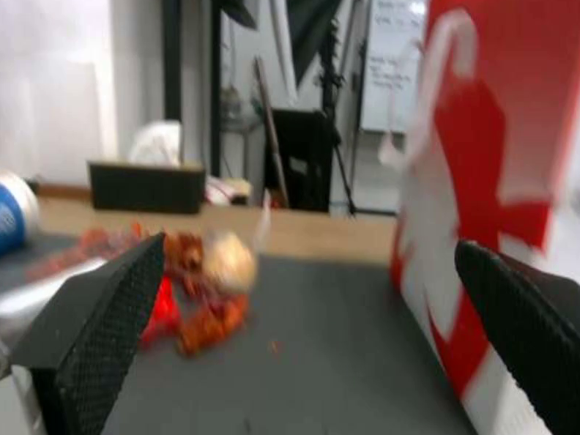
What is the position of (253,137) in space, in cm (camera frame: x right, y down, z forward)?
(-23.9, -38.7, 229.6)

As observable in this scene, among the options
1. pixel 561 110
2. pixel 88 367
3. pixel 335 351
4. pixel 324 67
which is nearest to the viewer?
pixel 88 367

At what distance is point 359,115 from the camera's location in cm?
252.0

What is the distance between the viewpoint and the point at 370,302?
1.598 ft

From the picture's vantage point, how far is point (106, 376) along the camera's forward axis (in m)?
0.08

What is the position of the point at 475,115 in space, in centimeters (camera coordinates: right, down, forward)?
(15.3, -6.3, 29.8)

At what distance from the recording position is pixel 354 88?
2.55 m

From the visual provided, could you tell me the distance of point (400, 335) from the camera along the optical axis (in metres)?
0.42

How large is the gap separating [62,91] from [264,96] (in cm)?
196.0

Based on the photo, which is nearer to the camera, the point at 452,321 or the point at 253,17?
the point at 452,321

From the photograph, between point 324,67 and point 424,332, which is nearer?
point 424,332

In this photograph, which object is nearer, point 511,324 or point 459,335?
point 511,324

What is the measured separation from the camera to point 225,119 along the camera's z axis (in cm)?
186.4

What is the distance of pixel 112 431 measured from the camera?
0.28 metres

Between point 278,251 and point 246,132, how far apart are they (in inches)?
54.28

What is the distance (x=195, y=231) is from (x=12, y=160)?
1.751ft

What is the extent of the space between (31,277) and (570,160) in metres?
0.55

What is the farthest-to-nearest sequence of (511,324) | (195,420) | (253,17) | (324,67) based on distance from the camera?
1. (324,67)
2. (253,17)
3. (195,420)
4. (511,324)

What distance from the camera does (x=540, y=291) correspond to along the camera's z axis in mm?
87

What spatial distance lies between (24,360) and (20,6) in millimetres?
965

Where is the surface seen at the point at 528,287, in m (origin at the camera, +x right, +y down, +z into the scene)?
(0.060, 0.013, 0.091)

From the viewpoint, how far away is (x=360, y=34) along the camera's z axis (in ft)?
8.08

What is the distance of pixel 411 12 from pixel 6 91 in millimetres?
2333
